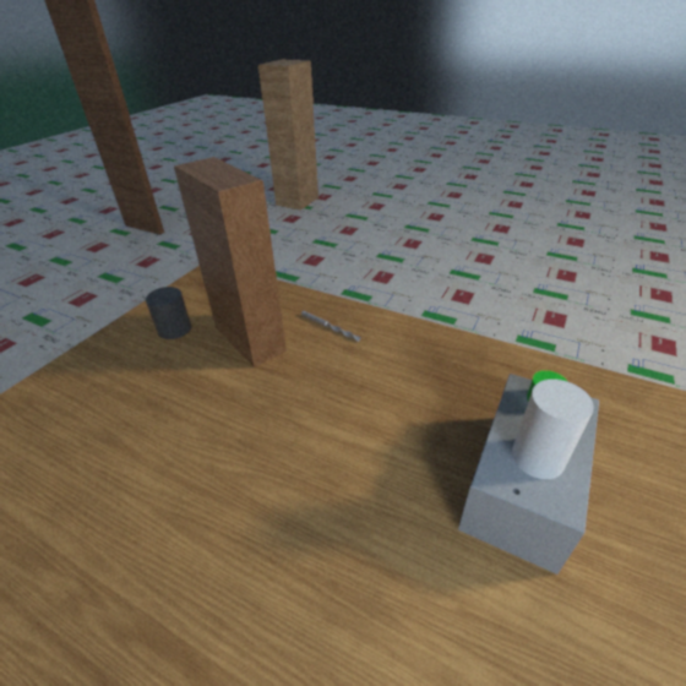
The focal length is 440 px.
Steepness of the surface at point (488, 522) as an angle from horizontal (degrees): 90
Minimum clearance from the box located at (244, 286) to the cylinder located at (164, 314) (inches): 1
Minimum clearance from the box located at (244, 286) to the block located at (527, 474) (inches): 8
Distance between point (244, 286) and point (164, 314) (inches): 5
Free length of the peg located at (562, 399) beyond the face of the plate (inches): 2
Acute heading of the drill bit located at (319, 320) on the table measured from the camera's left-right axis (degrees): 38
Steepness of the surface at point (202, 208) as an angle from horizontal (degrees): 90
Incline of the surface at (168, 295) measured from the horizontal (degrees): 1
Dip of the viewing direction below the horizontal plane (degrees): 39
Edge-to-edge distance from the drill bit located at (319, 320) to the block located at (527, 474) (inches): 6
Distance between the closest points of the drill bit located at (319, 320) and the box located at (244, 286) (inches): 2
